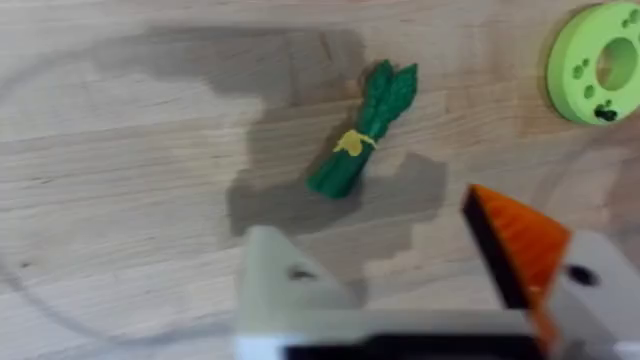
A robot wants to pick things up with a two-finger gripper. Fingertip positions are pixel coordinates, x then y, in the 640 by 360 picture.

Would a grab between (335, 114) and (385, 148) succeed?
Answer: Yes

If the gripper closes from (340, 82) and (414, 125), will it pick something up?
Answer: Yes

